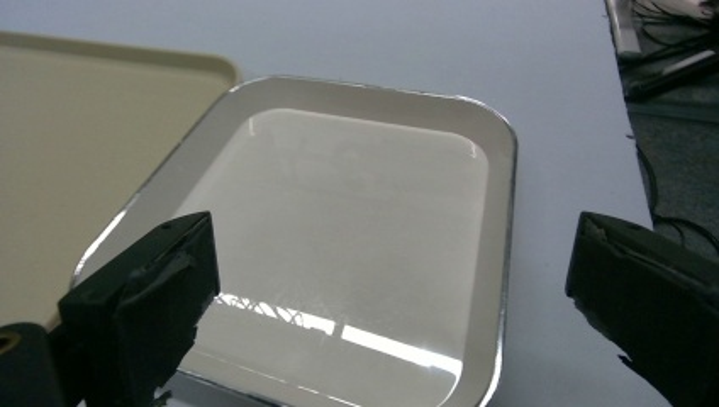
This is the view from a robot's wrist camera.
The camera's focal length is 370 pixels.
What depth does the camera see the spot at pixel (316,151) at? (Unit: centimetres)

19.1 cm.

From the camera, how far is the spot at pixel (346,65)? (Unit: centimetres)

23.4 cm.

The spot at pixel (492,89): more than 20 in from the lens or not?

No.

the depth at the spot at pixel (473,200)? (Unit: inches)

6.5 in.

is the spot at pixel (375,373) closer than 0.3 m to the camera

Yes.

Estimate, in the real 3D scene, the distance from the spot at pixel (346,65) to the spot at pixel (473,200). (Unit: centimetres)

12.5 cm.

